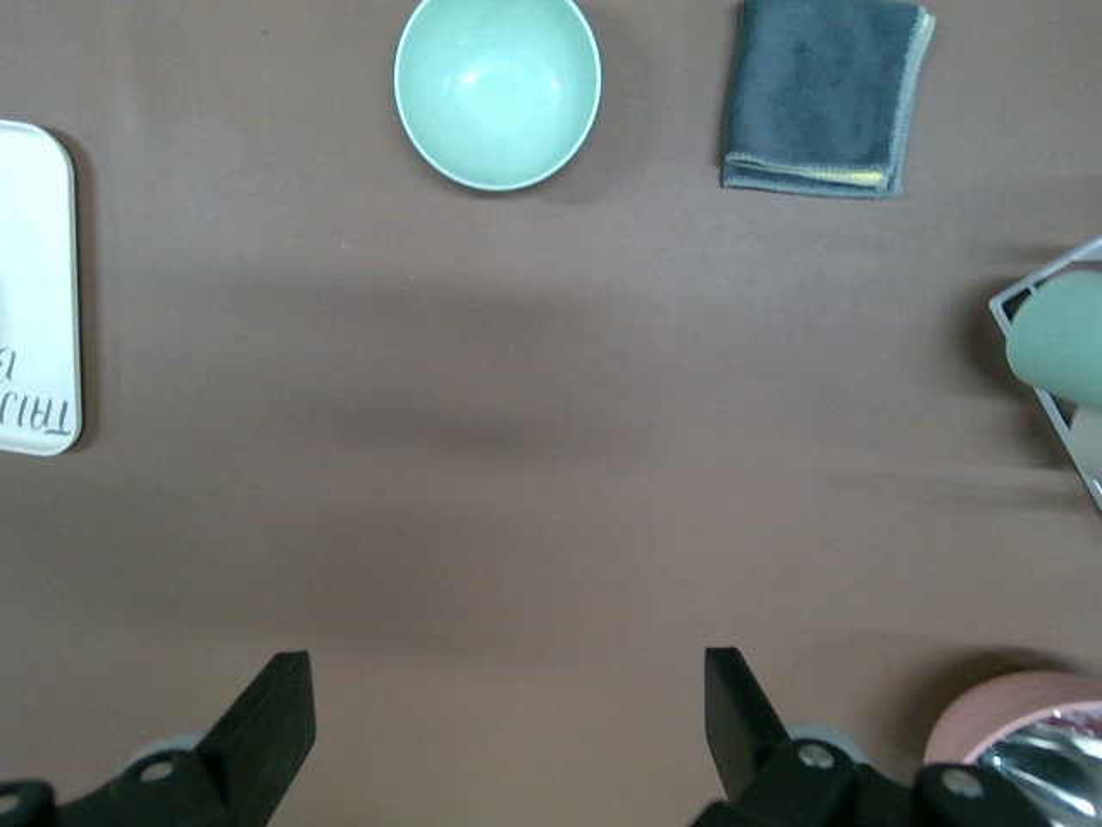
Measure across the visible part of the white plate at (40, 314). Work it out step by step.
Real span ≈ 26.5 cm
Edges: (40, 130), (40, 455)
Span in pixels = 455 - 130 = 325 px
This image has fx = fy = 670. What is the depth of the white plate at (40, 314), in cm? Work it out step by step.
Distance from the camera = focal length · real span / span in pixels = 670 · 26.5 / 325 = 54.6 cm
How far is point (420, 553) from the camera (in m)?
0.562
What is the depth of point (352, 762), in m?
0.614
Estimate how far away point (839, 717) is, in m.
0.559
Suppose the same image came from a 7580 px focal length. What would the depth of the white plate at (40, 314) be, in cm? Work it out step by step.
Distance from the camera = focal length · real span / span in pixels = 7580 · 26.5 / 325 = 618.1 cm
